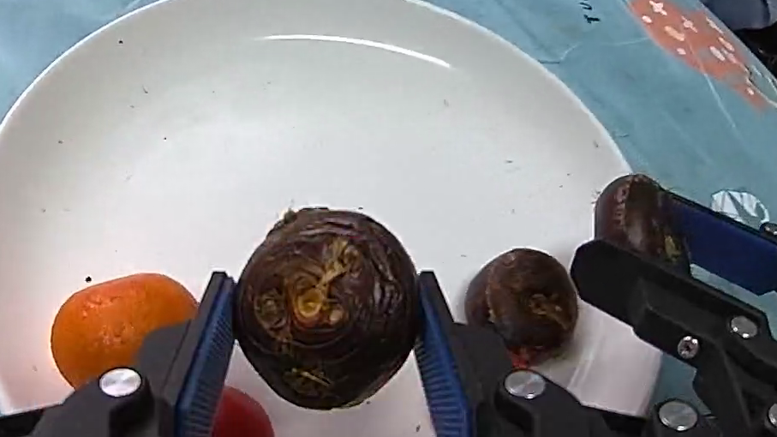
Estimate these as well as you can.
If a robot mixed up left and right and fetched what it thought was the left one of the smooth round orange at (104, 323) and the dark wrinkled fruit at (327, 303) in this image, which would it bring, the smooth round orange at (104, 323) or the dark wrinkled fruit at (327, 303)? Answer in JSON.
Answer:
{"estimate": "the dark wrinkled fruit"}
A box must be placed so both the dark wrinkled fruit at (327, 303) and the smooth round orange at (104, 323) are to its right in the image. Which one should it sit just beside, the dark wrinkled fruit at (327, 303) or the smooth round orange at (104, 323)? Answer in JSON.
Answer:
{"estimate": "the smooth round orange"}
